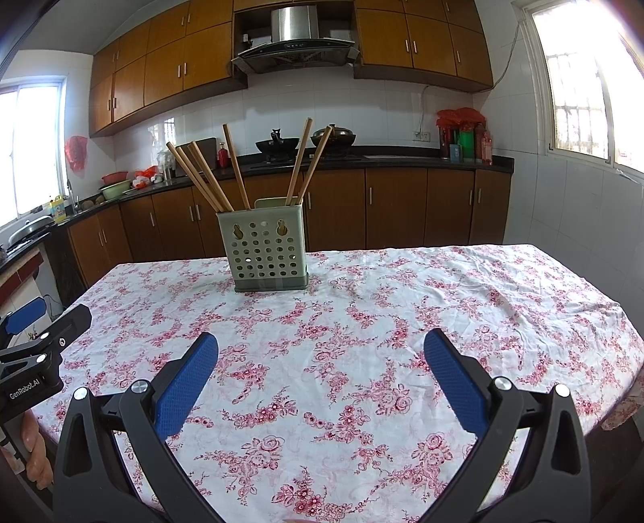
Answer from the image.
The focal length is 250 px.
| measured depth of pixel (x=393, y=457) | 15.8cm |
| estimated depth of pixel (x=331, y=205) | 155.9cm |
| pixel (x=252, y=376) vs pixel (x=342, y=245) closest | Pixel (x=252, y=376) |
| pixel (x=331, y=205) to pixel (x=343, y=433) dist | 146.5cm |
| pixel (x=343, y=433) vs pixel (x=432, y=381) farther | Pixel (x=432, y=381) |
| distance between pixel (x=342, y=245) and pixel (x=252, y=376) | 145.8cm |
